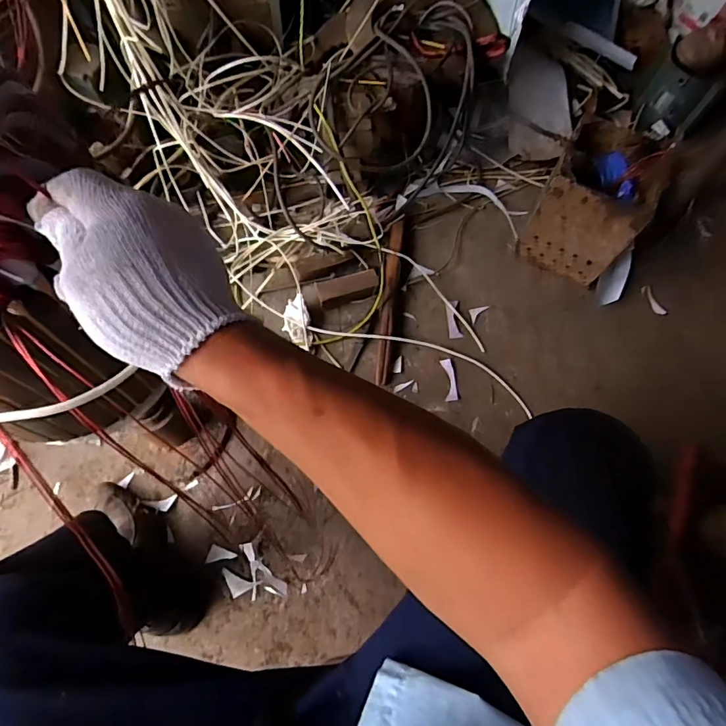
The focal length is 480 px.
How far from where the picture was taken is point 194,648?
2.568 feet

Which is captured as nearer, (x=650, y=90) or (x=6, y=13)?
(x=6, y=13)

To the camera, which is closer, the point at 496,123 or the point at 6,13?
the point at 6,13

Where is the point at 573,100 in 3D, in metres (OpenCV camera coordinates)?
(0.502, -0.628, 1.156)

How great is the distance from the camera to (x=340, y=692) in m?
0.444

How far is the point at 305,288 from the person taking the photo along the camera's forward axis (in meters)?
1.013

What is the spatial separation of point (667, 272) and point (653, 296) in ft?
0.202

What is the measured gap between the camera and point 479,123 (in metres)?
1.253

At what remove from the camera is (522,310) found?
1.056 meters

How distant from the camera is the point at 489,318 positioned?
1.033 metres

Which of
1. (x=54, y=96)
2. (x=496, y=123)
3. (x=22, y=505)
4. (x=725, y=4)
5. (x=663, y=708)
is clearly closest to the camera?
(x=663, y=708)

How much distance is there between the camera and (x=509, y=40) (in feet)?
3.138

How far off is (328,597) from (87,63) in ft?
3.418

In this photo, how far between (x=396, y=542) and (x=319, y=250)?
33.68 inches

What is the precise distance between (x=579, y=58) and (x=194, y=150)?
3.309 ft

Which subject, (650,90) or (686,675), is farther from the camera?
(650,90)

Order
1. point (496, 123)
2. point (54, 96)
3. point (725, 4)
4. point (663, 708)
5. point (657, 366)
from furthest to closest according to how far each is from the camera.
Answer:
point (725, 4)
point (496, 123)
point (657, 366)
point (54, 96)
point (663, 708)

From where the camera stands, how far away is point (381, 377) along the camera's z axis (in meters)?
0.959

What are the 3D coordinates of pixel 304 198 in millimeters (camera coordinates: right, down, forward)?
(-134, -374, 1101)

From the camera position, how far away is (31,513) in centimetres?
84.7

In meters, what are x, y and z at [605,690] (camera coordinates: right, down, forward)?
(0.104, 0.140, 0.207)

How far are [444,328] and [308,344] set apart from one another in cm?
28.8

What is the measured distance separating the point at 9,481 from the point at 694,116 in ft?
5.565
